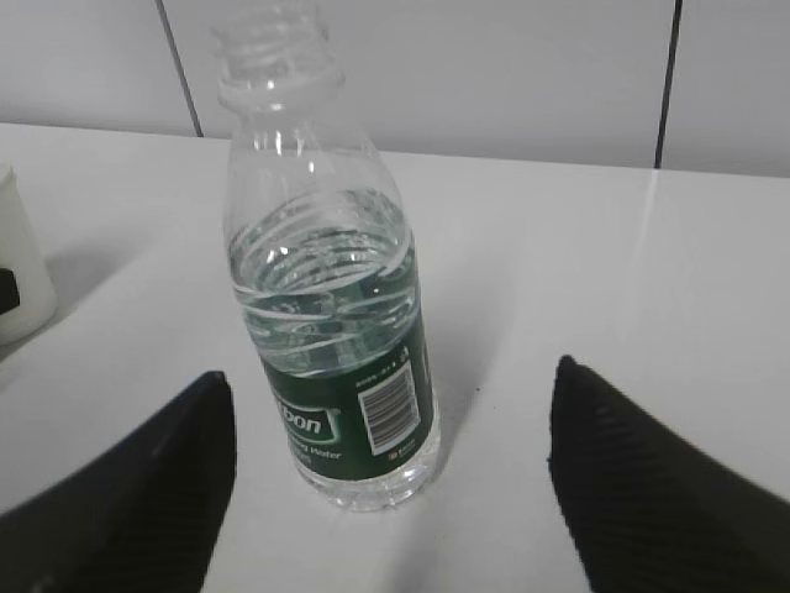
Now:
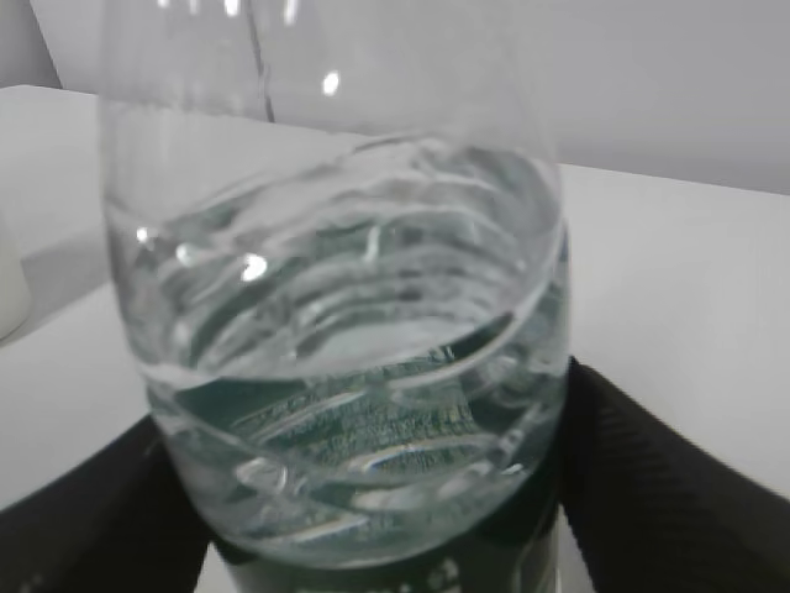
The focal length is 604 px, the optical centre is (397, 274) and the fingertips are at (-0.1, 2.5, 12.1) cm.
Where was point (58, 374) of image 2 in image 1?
[114, 333]
